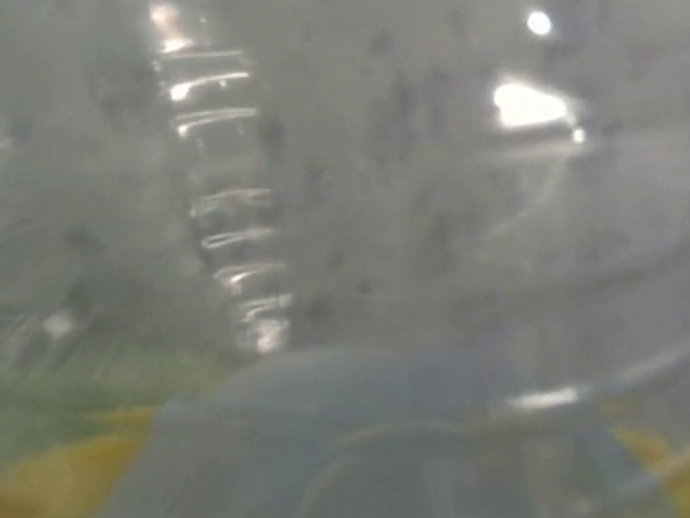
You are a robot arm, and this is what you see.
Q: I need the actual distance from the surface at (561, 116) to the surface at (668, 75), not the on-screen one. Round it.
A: 6 cm
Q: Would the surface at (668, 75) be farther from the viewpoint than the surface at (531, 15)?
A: yes
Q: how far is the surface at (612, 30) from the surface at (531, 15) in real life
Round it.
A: 5 cm
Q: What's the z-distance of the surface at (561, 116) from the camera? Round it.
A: 34 cm
